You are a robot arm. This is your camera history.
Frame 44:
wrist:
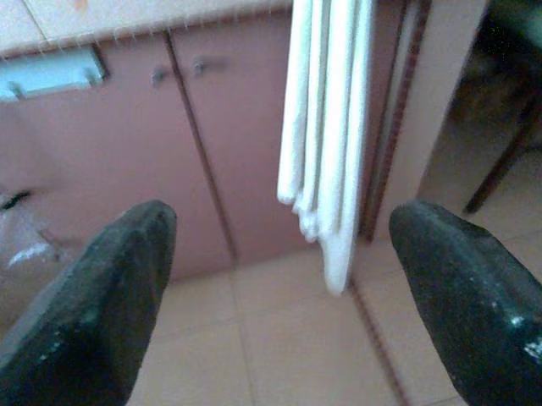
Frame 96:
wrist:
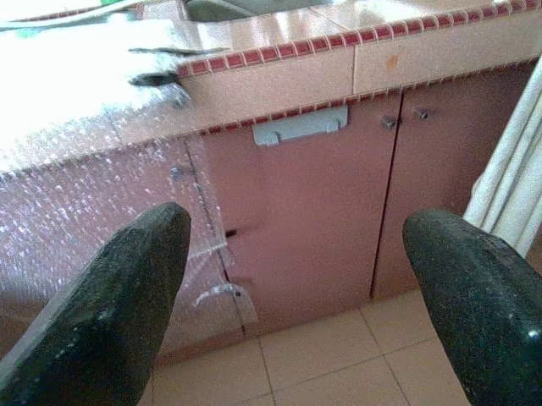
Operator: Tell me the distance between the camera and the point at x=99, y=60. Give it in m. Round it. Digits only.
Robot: 0.33
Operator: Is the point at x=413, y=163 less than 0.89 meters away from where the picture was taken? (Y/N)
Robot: Y
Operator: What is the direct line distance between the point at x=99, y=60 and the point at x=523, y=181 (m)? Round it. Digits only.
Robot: 0.62
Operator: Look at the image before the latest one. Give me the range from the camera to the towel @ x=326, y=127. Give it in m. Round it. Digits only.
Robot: 0.48
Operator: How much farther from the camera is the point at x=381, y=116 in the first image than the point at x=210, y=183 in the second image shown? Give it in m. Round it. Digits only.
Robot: 0.18
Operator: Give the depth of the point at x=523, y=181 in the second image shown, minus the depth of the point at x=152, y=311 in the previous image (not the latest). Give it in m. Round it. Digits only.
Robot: 0.47
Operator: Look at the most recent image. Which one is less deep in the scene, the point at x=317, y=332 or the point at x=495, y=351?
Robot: point at x=495, y=351
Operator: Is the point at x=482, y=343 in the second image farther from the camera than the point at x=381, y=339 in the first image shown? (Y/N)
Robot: N
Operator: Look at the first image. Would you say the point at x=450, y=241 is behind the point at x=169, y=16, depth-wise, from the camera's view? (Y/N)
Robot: N
